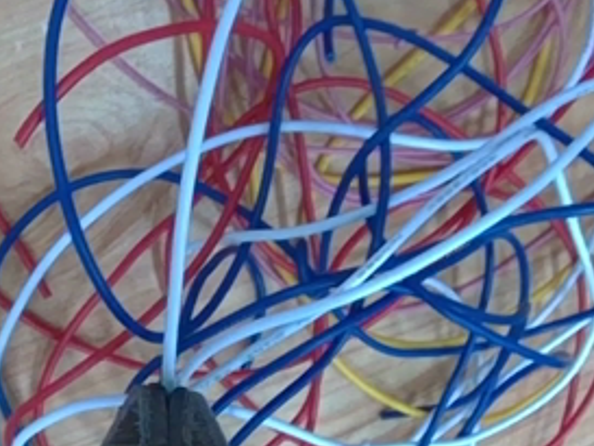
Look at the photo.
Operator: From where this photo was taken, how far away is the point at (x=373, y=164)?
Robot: 20 cm
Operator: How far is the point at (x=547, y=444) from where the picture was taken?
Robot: 25 cm
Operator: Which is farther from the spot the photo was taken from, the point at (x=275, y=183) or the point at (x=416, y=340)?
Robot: the point at (x=416, y=340)
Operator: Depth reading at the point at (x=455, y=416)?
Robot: 23 cm
